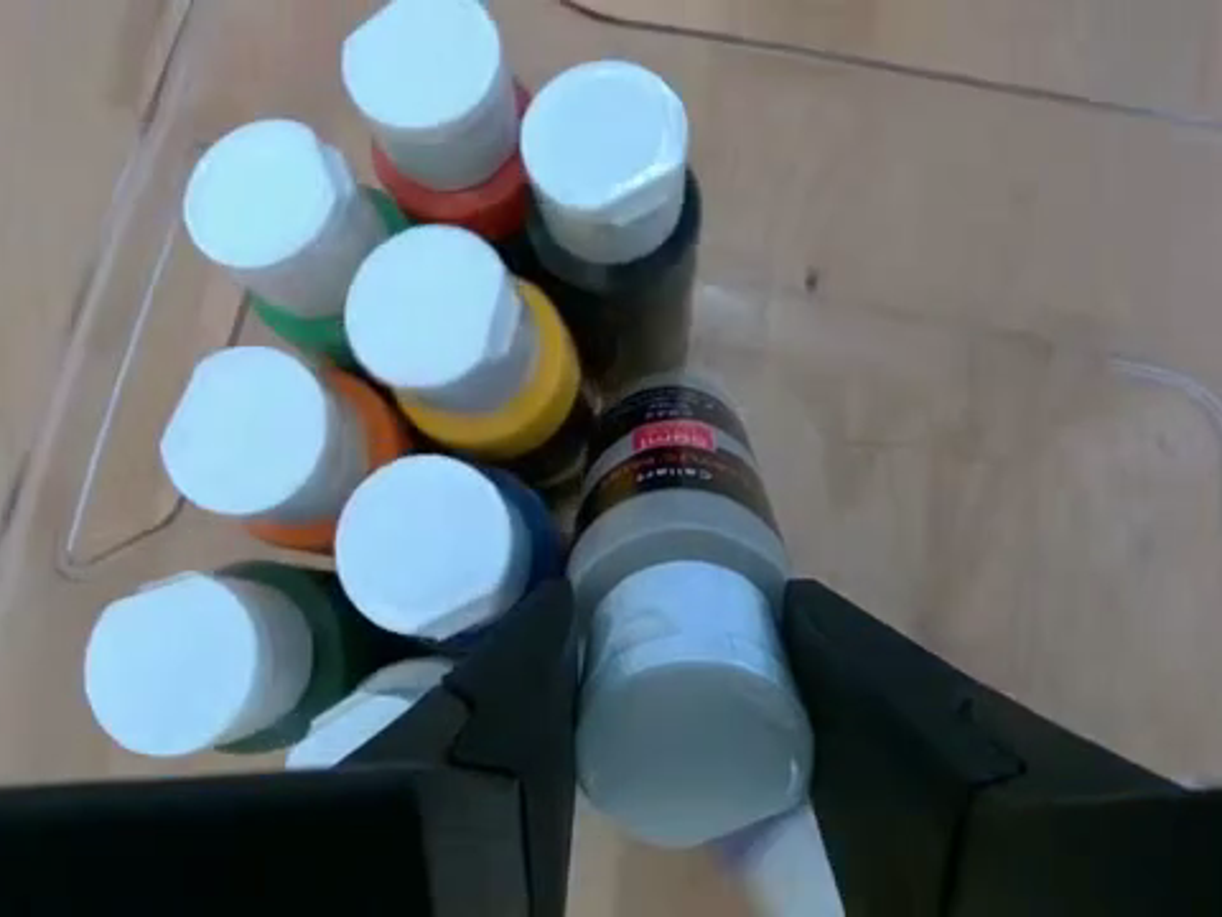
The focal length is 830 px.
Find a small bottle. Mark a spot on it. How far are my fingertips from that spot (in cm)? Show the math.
Where the fingertips would meet: at (684, 611), depth ~ 11.0 cm
Small bottle: at (281, 434), depth ~ 11.9 cm
Ahead = object depth - fingertip depth = 11.9 - 11.0 = 0.9 cm
Right of the fingertips ~ -5.7 cm
Down from the fingertips ~ -2.4 cm
Distance = sqrt(ahead**2 + right**2 + down**2) = sqrt(0.9**2 + (-5.7)**2 + (-2.4)**2) = 6.2 cm
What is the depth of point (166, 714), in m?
0.112
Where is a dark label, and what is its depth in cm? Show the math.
Position in the image: (670, 467)
Edge pixels: (591, 487), (762, 487)
Span in the image = 762 - 591 = 171 px
Physical span ~ 2.6 cm
Depth = focal length * physical span / span in the image = 830 * 2.6 / 171 = 12.6 cm
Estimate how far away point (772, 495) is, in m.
0.218
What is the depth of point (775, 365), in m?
0.223
